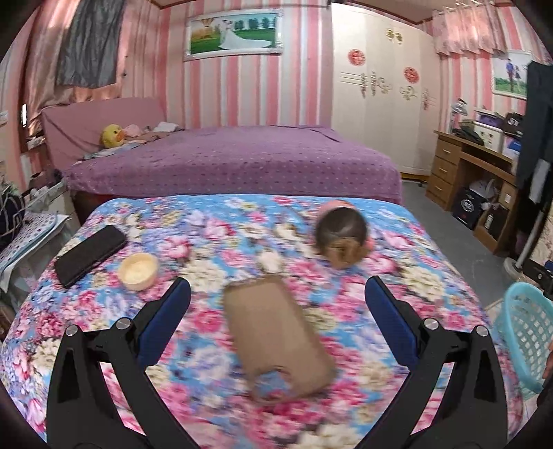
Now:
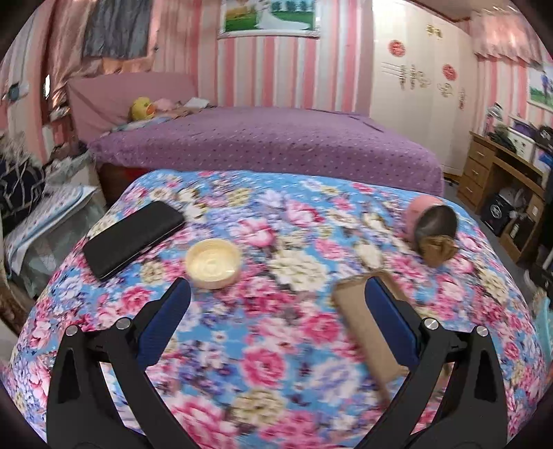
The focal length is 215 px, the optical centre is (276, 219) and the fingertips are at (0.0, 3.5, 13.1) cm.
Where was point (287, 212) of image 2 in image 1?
[205, 229]
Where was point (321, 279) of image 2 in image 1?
[217, 283]
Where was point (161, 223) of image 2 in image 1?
[109, 243]
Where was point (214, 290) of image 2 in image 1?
[138, 291]
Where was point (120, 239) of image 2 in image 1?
[80, 256]
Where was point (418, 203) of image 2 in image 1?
[321, 209]
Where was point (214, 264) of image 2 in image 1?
[139, 272]
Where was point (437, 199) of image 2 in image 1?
[341, 203]
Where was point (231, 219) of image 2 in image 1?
[160, 237]
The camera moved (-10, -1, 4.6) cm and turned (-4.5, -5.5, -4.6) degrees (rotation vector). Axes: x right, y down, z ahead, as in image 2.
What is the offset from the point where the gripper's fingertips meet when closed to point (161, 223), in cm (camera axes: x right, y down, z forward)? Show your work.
Match in image 1: (109, 243)
Lens distortion: too large to triangulate
Depth by eye ≈ 25.9 cm
Right of the camera ≈ -15.5 cm
Down from the camera ≈ 0.4 cm
From the fingertips = (right, down, depth) - fingertips = (-15.5, 0.4, 25.9) - (0.0, 3.5, 13.1) = (-15.5, -3.1, 12.8) cm
Between the fingers? no
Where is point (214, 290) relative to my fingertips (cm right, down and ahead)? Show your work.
Match in image 1: (138, 291)
Lens distortion: too large to triangulate
Depth by eye ≈ 20.0 cm
Right of the camera ≈ -6.1 cm
Down from the camera ≈ 7.0 cm
From the fingertips = (right, down, depth) - fingertips = (-6.1, 7.0, 20.0) - (0.0, 3.5, 13.1) = (-6.1, 3.5, 6.9) cm
Between the fingers? no
